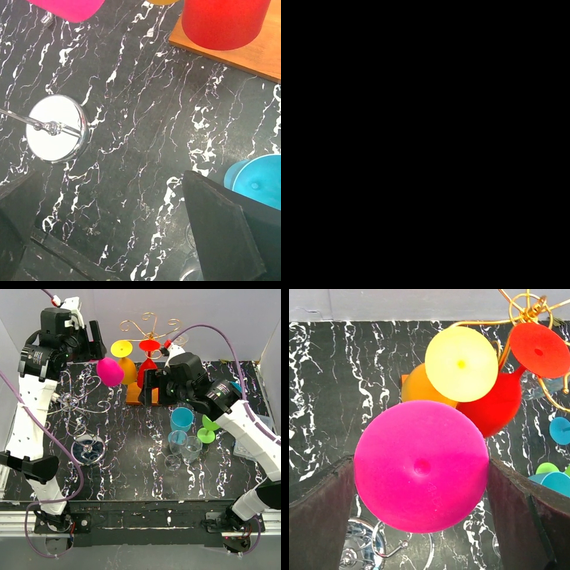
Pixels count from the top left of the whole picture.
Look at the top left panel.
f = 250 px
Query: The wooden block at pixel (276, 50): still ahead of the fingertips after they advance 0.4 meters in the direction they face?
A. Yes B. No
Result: B. No
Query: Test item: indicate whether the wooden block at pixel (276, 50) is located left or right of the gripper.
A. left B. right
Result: B. right
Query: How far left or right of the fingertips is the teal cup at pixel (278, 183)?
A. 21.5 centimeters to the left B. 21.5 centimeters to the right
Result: B. 21.5 centimeters to the right
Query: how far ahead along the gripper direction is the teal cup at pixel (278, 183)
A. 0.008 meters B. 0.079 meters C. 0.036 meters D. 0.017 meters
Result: B. 0.079 meters
